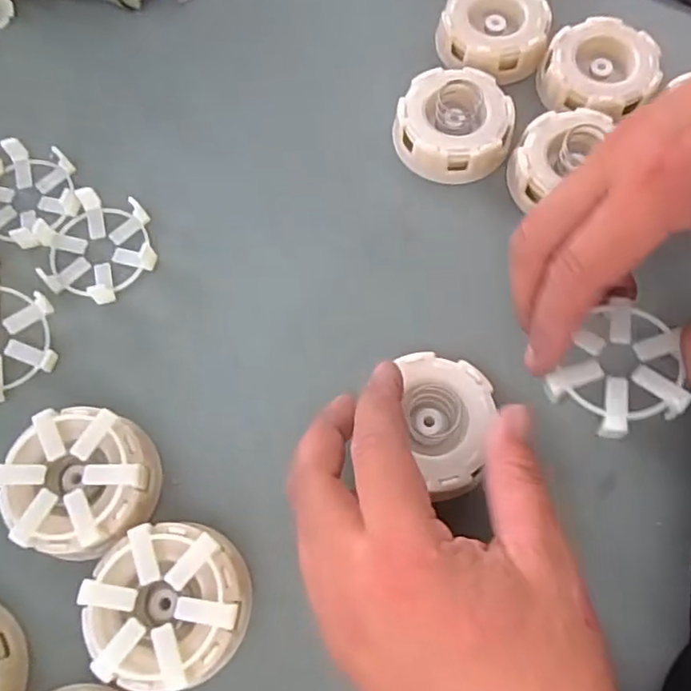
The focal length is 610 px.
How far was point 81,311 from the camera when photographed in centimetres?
30.2

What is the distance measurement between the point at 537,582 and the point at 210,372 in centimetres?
17.5

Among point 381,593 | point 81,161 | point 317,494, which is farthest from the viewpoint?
point 81,161

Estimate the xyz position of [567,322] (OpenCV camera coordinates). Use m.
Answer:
(0.088, -0.009, 0.242)

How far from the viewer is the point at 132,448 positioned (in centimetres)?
26.0

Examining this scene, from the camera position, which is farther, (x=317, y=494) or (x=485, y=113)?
(x=485, y=113)

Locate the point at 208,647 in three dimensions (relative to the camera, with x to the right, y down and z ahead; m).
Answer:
(-0.052, 0.114, 0.231)

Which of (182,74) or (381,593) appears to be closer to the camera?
(381,593)

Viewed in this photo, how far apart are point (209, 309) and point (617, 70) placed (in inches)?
10.19

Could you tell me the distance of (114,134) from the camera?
34.2 cm

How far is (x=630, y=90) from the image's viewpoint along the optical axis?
0.32 m

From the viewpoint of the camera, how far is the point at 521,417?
23.9 centimetres

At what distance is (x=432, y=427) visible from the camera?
268 mm

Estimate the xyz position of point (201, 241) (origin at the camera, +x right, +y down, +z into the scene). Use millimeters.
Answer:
(-75, -54, 318)

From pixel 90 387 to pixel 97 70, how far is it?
19.6cm

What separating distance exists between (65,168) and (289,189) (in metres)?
0.12

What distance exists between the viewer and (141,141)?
34.1 centimetres

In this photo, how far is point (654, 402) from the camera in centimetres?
25.1

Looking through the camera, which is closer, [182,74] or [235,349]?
[235,349]

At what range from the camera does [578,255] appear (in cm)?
23.3

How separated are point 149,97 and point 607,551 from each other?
33.6 cm

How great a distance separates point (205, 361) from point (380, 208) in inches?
4.78

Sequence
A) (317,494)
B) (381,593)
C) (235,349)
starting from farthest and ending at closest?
1. (235,349)
2. (317,494)
3. (381,593)
